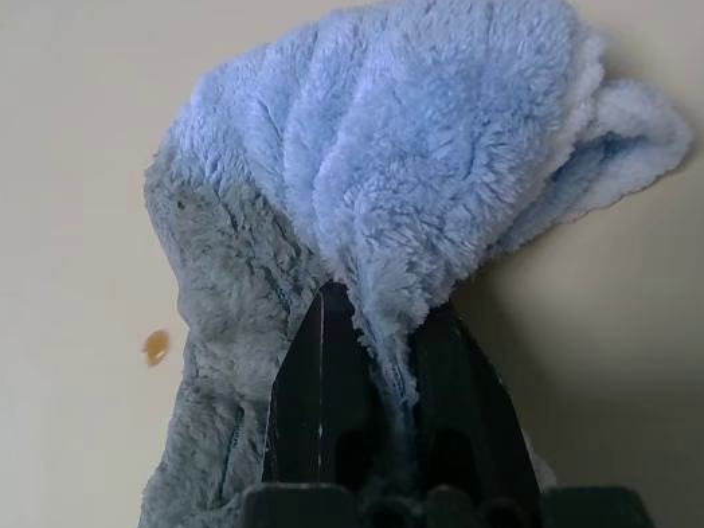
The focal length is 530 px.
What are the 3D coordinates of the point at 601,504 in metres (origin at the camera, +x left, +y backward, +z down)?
(-0.028, -0.061, 0.027)

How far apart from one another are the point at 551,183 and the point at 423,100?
0.032 metres

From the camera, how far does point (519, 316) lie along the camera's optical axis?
121 millimetres

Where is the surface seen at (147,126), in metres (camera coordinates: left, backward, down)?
(0.085, -0.215, -0.057)

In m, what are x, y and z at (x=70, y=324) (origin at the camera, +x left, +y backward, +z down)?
(0.114, -0.210, 0.025)

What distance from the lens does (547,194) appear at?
0.353 ft

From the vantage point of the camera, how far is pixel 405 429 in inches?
3.46

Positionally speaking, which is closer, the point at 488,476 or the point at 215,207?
the point at 488,476

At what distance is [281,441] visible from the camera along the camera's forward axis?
0.078 meters

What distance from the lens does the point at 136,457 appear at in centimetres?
16.6

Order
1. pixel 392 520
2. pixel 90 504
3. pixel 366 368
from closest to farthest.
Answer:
1. pixel 392 520
2. pixel 366 368
3. pixel 90 504

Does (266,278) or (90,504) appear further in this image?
(90,504)

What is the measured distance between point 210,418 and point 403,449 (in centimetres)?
4.2

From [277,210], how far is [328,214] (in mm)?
19

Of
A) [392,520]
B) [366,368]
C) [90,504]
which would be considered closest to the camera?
[392,520]

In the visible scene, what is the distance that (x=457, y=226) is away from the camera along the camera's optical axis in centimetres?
9.6

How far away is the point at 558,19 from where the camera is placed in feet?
0.310

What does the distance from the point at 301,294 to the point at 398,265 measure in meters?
0.031

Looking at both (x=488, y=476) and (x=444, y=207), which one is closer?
(x=488, y=476)

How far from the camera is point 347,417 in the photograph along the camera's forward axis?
7.8cm

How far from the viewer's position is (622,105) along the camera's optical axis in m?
0.097
